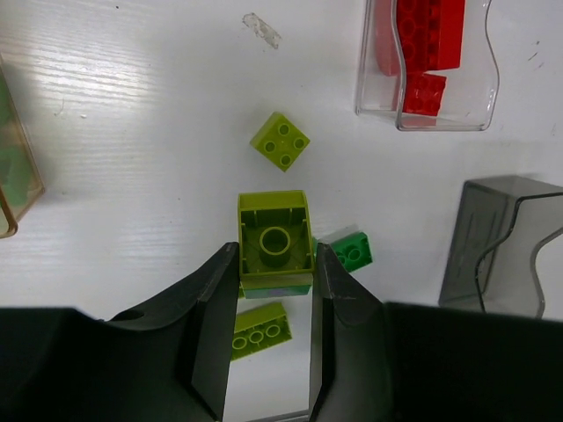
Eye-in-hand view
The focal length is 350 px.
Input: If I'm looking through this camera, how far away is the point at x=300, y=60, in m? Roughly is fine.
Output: about 0.26 meters
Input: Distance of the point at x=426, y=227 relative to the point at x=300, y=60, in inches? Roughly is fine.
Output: about 8 inches
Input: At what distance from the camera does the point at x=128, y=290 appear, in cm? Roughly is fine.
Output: about 28 centimeters
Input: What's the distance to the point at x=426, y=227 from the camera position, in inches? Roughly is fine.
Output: about 14 inches
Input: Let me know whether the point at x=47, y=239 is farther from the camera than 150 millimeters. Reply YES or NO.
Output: YES
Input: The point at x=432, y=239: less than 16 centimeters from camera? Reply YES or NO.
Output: NO
